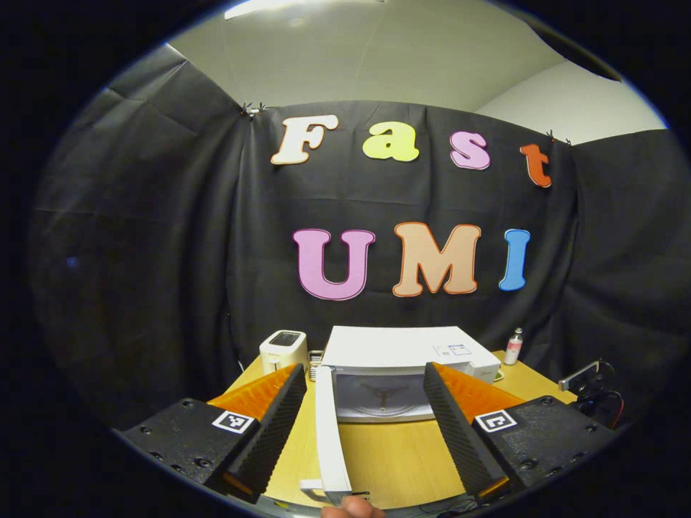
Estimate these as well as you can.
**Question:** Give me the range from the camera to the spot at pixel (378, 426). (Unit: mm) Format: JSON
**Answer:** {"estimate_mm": 451}

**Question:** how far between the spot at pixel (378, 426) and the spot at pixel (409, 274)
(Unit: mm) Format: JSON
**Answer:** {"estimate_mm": 608}

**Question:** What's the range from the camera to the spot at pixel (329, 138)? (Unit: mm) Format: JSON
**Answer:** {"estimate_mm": 873}

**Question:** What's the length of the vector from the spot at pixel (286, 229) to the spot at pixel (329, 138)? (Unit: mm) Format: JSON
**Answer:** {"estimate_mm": 486}

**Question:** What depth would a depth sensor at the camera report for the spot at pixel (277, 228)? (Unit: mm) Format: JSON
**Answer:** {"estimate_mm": 899}

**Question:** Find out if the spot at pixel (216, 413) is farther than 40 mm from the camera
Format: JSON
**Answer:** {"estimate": true}

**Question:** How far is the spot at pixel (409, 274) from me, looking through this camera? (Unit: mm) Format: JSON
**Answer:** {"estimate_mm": 843}

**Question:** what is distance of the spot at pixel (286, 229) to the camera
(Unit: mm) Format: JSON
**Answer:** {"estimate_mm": 897}

